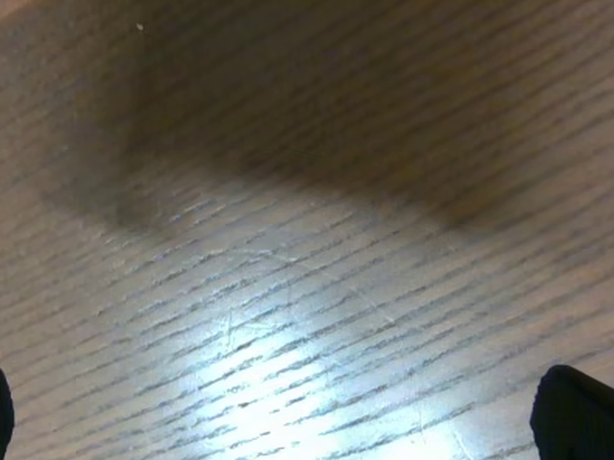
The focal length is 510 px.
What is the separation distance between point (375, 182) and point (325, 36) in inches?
1.49

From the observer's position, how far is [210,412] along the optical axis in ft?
0.480

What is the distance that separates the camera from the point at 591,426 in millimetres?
75

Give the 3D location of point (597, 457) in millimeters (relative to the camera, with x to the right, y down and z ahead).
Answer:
(41, 32, 74)

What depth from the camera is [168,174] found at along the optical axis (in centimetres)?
13.2

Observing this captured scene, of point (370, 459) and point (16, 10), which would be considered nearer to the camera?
point (16, 10)

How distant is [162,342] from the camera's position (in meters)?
0.142

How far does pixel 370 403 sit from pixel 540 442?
2.37 inches

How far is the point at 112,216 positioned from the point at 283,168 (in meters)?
0.049

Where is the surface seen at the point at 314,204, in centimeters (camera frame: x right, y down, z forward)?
(0.2, -0.7, 13.2)

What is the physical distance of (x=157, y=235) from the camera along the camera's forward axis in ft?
0.445

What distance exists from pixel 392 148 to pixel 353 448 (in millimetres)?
86

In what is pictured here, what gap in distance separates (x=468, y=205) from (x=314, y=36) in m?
0.057

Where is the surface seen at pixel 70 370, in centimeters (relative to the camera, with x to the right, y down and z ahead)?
(-7.1, 4.2, 14.6)

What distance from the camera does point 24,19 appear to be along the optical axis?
0.411 feet

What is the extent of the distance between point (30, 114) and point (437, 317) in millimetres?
122

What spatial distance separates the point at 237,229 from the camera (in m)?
0.134

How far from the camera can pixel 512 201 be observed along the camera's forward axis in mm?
130

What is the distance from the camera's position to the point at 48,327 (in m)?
0.143
